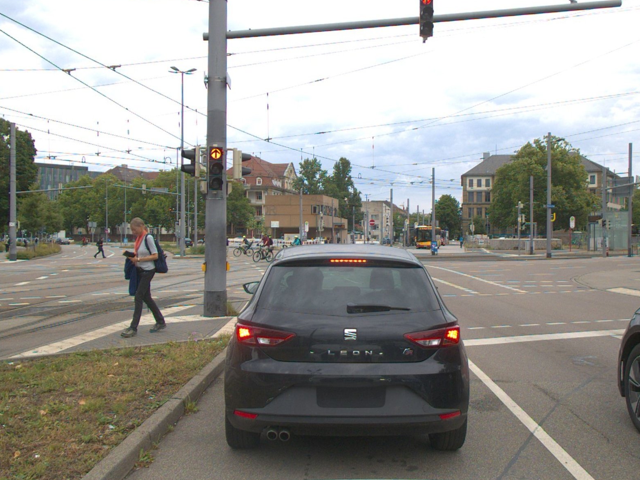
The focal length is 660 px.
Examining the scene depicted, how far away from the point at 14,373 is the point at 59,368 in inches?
17.8

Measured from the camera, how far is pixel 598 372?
765 cm

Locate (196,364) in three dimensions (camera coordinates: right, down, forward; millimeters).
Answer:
(-1343, 1289, 7243)

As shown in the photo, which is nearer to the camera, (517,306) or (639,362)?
(639,362)

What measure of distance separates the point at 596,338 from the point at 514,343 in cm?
169

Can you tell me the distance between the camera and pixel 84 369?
729cm

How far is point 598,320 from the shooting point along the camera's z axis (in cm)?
1329

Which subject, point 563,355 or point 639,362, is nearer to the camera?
point 639,362

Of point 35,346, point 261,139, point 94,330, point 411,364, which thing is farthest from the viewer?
point 261,139

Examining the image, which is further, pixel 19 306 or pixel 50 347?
pixel 19 306

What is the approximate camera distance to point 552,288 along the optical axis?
22378mm

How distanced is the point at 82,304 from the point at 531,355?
462 inches

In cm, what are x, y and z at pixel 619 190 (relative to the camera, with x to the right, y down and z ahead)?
(2417, -381, 5217)

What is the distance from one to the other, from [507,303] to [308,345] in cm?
1346

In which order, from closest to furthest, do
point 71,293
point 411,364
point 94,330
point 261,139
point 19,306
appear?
point 411,364 < point 94,330 < point 19,306 < point 71,293 < point 261,139

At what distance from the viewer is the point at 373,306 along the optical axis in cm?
424

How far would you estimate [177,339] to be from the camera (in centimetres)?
1008

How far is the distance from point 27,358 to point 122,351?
1098 mm

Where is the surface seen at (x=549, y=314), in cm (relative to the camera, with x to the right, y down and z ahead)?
(500, 155, 1420)

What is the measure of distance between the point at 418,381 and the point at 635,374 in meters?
2.30

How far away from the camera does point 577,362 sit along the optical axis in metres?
8.35

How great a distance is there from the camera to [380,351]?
13.6 ft

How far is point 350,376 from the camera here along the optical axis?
13.5ft
